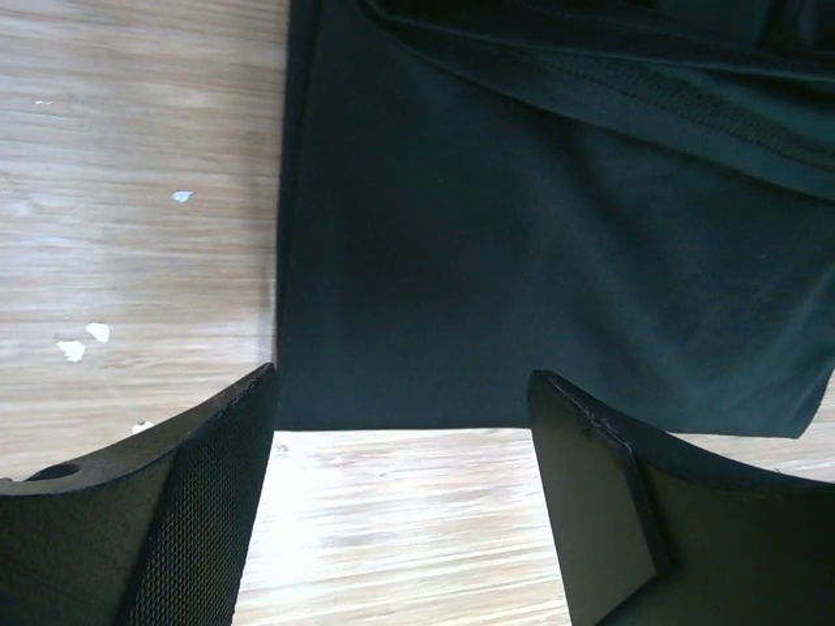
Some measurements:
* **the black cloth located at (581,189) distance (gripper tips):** 81 millimeters
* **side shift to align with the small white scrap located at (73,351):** 104 millimeters to the left
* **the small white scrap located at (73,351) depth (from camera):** 158 millimeters
